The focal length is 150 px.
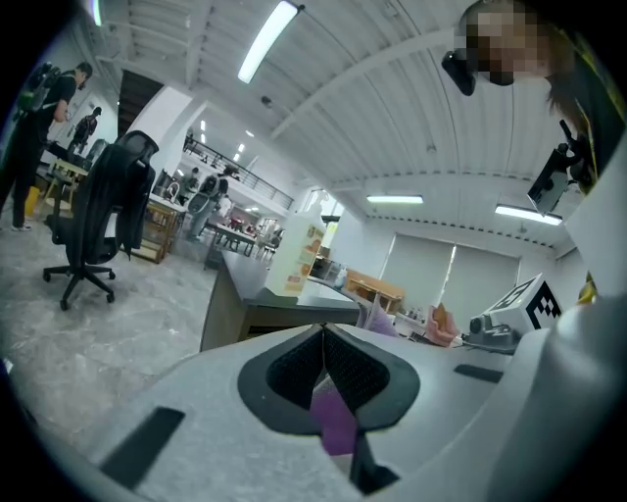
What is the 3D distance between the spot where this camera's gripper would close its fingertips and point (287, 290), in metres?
0.28

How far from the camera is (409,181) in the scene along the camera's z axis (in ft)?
7.74

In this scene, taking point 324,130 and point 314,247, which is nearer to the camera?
point 314,247

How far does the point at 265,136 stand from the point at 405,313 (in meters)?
5.12

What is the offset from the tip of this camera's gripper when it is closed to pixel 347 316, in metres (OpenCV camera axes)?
(0.094, 0.198, 0.421)

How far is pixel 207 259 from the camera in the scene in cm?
228.9

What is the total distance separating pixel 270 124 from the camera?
2275mm

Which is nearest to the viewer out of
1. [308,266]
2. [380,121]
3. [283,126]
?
[308,266]

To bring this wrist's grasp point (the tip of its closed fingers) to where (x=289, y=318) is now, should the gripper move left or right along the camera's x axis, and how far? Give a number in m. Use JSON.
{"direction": "left", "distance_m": 0.086}

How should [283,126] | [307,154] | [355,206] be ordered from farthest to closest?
[355,206]
[307,154]
[283,126]

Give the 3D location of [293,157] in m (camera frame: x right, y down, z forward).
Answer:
(-0.585, -2.011, 2.890)

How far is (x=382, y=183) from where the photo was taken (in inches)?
111.14

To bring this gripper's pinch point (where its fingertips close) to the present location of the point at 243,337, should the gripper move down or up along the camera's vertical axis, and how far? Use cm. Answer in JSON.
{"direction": "down", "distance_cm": 13.8}

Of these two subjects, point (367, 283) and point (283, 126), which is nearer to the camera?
point (283, 126)

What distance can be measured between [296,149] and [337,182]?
4.290 ft

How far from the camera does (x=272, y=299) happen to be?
32.2cm

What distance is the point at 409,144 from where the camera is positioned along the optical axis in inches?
68.00

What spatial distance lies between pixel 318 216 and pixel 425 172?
2.74 metres

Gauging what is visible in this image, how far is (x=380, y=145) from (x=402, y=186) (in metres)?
1.00

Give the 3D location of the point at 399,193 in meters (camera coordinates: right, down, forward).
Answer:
(1.701, -1.221, 2.885)

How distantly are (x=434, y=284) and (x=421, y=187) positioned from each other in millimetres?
2475

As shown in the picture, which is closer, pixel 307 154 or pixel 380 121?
pixel 380 121

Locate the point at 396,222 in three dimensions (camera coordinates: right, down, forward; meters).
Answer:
(2.319, -0.857, 4.226)

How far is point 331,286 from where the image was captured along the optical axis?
933 millimetres

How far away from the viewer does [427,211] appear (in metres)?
3.10

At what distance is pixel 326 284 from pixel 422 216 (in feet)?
12.42

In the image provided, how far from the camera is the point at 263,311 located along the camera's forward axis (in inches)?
11.70
